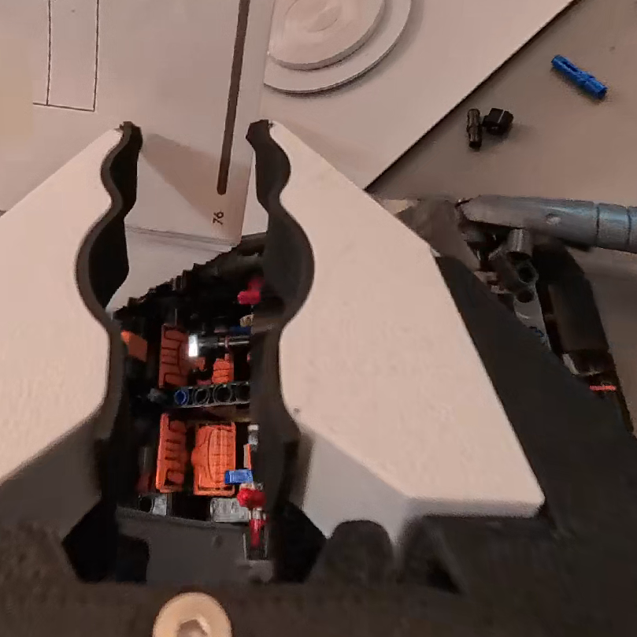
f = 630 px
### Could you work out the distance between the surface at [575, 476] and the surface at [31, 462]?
around 5.6 cm

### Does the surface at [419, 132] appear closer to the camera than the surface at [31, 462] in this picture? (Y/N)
N

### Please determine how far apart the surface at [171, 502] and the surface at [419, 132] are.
around 17.2 cm

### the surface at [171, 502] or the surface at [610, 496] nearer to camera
the surface at [610, 496]

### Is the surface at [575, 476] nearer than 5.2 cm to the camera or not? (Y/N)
N

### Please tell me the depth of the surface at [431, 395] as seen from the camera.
around 8.0 cm

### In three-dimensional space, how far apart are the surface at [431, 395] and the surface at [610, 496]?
around 1.9 cm

